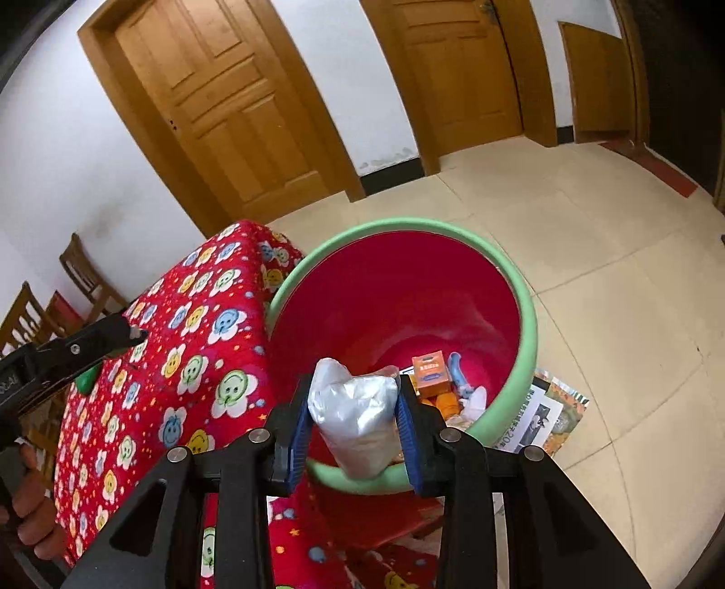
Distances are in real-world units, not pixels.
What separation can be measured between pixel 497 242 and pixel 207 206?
157.3 cm

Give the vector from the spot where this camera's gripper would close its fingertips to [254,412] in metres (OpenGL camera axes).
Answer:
(-0.064, -0.027, -0.028)

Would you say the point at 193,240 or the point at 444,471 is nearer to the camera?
the point at 444,471

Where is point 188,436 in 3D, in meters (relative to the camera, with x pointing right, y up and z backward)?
(-0.122, -0.092, -0.163)

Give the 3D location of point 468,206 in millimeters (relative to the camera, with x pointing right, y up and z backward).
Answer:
(496, 458, -1111)

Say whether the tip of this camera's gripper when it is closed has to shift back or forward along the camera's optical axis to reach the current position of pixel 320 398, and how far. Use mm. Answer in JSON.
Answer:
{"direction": "back", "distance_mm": 29}

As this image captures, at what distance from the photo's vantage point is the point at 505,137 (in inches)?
55.92

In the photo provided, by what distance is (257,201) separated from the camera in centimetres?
159.6

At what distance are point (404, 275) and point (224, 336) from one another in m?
0.198

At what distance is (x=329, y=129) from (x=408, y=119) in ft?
1.309

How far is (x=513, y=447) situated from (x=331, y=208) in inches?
58.33

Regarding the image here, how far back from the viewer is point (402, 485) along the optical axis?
0.428 feet

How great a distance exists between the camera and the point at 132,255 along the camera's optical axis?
1463 mm

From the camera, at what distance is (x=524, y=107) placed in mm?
1206

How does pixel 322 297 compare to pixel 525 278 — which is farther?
pixel 525 278

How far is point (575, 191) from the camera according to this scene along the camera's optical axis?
92.9cm

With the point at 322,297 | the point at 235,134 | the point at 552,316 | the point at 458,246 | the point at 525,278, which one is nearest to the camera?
the point at 458,246

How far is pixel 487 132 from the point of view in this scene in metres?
1.395

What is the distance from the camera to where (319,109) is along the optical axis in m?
1.076

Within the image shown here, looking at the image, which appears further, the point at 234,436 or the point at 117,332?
the point at 234,436

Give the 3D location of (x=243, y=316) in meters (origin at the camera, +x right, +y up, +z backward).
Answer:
(-0.096, -0.006, -0.225)

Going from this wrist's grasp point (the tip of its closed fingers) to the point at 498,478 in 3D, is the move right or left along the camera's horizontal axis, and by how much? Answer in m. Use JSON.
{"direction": "right", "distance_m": 0.038}

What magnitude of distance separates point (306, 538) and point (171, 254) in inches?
76.46

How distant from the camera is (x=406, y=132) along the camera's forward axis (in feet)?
3.956

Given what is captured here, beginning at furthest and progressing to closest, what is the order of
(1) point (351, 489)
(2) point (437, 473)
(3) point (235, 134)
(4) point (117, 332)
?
(3) point (235, 134) > (1) point (351, 489) > (4) point (117, 332) > (2) point (437, 473)

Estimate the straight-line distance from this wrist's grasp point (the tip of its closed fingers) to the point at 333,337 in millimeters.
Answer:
221

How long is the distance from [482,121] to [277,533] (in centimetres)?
198.2
